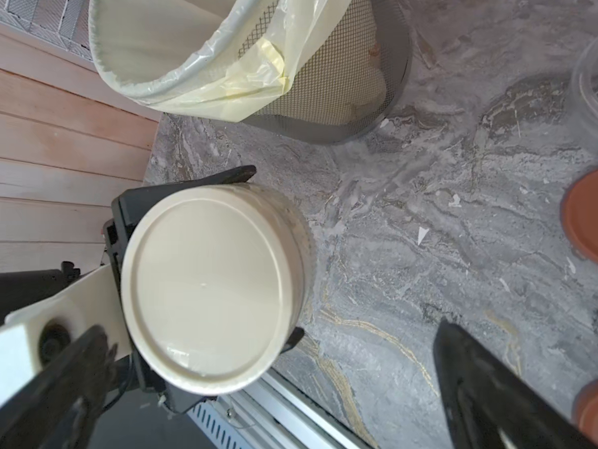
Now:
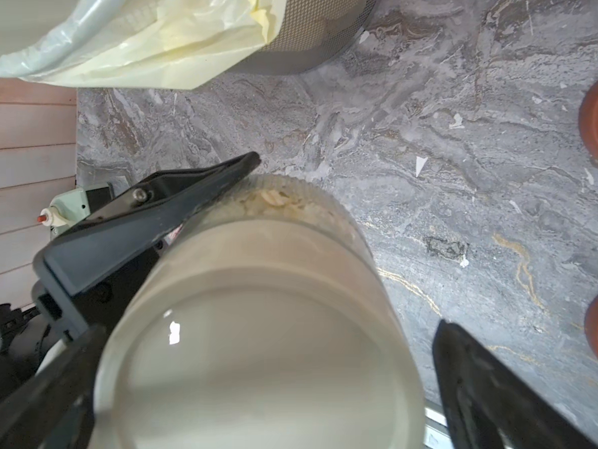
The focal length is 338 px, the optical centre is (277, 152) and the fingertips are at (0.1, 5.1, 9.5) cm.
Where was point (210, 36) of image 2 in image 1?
[254, 89]
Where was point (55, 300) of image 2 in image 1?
[116, 229]
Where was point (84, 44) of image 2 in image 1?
[183, 82]
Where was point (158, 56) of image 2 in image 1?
[221, 98]
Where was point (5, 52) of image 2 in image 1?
[139, 82]
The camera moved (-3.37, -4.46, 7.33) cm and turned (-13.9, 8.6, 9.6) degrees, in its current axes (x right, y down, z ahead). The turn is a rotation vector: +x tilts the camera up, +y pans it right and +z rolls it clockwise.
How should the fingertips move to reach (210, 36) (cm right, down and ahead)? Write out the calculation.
Same point in image 1: (254, 89)
Lens distortion: small
Corrected for the turn = (254, 89) rotated by (13.9, -8.6, -9.6) degrees = (179, 6)
Parallax in x = 179 - 210 = -31 px
Pixels from centre = 179 - 277 = -98 px
Depth = (focal length * move right - pixels from centre * move ahead) / parallax = (338 * (-3.37) - (-98) * 7.33) / (-31) = (-1139.06 - (-718.34)) / (-31) = -420.72 / (-31) = 13.6 cm
Right of the camera ≈ -2.7 cm
Down from the camera ≈ -4.4 cm
From the fingertips = (right, down, depth) - fingertips = (-2.7, -4.4, 13.6) - (0.1, 5.1, 9.5) = (-2.8, -9.5, 4.1) cm
Between the fingers? no
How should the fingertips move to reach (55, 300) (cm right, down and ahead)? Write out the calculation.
Same point in image 1: (116, 229)
Lens distortion: small
Corrected for the turn = (116, 229) rotated by (13.9, -8.6, -9.6) degrees = (65, 180)
Parallax in y = 180 - 300 = -120 px
Pixels from centre = 180 - 152 = 28 px
Depth = (focal length * move down - pixels from centre * move ahead) / parallax = (338 * (-4.46) - 28 * 7.33) / (-120) = (-1507.48 - 205.24) / (-120) = -1712.72 / (-120) = 14.3 cm
Right of the camera ≈ -9.4 cm
Down from the camera ≈ 5.9 cm
From the fingertips = (right, down, depth) - fingertips = (-9.4, 5.9, 14.3) - (0.1, 5.1, 9.5) = (-9.5, 0.8, 4.8) cm
Between the fingers? no
